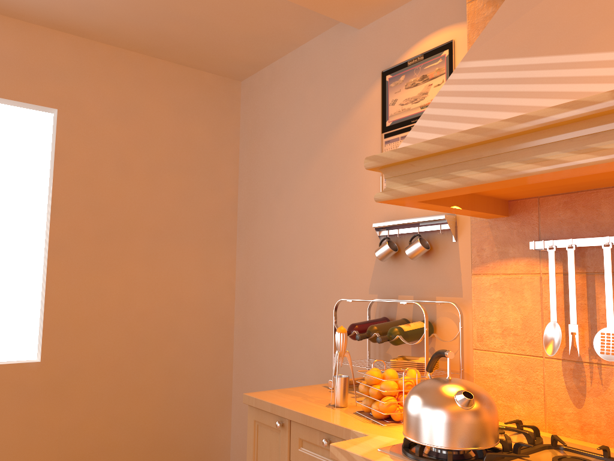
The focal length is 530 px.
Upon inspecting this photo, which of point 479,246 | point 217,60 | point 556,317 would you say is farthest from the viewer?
point 217,60

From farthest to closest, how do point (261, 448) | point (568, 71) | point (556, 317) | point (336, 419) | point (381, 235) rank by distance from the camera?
point (381, 235), point (261, 448), point (336, 419), point (556, 317), point (568, 71)

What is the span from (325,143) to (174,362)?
62.6 inches

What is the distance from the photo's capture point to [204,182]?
3.42m

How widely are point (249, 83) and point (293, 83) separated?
53 cm

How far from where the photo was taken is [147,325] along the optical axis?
313 centimetres

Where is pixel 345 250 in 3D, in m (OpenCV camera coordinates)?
(0.19, 0.10, 2.64)

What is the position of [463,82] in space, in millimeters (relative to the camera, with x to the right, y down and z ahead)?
(430, -405, 1457)

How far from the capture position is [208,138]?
11.4ft

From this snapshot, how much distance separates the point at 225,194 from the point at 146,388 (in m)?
1.29

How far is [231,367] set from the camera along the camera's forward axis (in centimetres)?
343

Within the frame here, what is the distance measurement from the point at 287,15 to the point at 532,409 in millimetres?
2155

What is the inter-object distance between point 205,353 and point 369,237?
4.75 feet

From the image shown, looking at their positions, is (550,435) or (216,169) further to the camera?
(216,169)

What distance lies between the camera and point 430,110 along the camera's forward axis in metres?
1.50

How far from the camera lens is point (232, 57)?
327 cm

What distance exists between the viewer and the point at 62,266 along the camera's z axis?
287 cm

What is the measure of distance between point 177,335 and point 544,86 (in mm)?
2605

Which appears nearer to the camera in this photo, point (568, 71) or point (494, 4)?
point (568, 71)

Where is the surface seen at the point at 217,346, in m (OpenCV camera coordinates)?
(-0.57, 0.74, 3.39)

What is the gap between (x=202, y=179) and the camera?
3.42m

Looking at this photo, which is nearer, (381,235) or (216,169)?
(381,235)

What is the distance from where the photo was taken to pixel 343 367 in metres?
2.59
